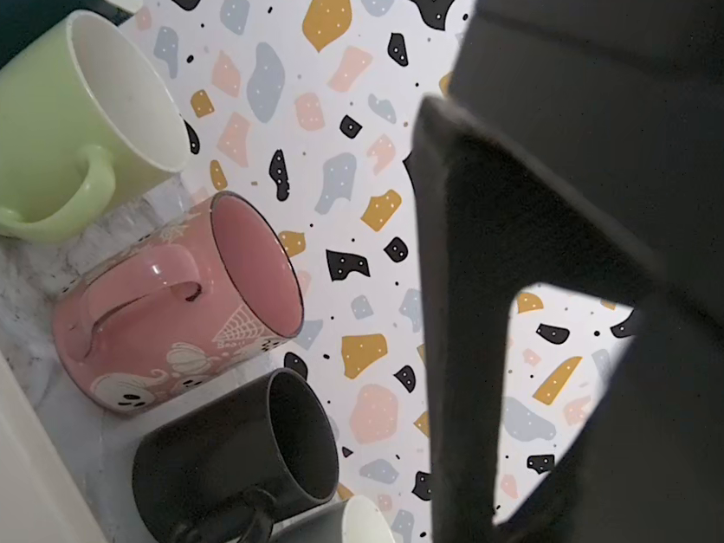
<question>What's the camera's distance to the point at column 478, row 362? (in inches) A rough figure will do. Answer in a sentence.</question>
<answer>From the lens, the point at column 478, row 362 is about 3 inches away.</answer>
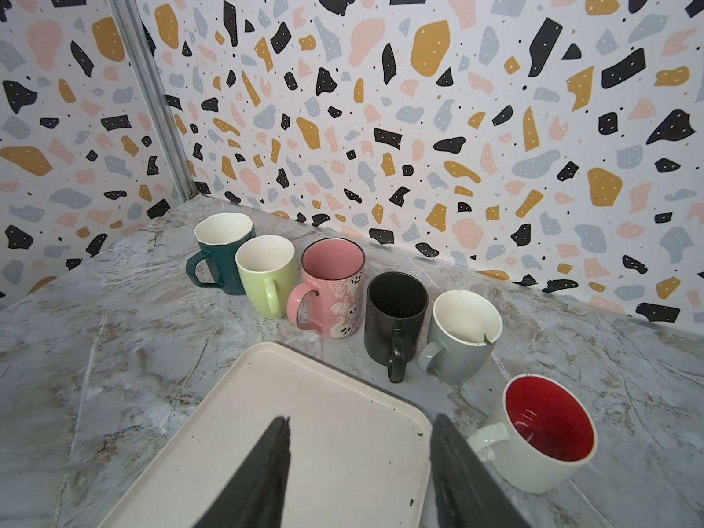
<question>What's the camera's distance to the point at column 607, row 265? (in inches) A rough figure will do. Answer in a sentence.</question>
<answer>From the lens, the point at column 607, row 265 is about 19 inches away.</answer>
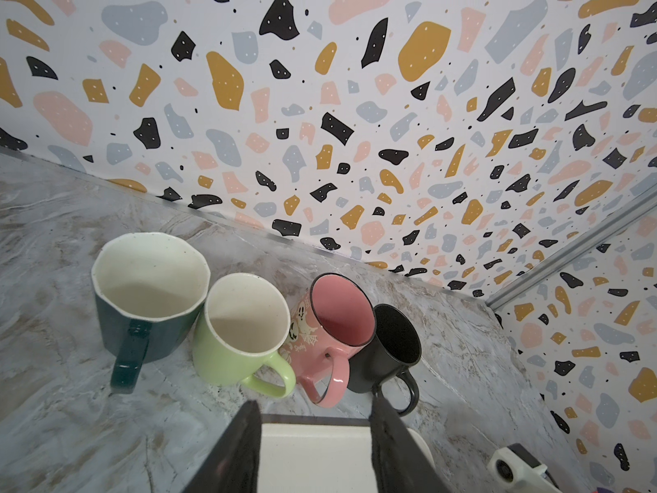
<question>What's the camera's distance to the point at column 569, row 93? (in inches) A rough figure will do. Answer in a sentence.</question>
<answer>From the lens, the point at column 569, row 93 is about 18 inches away.</answer>
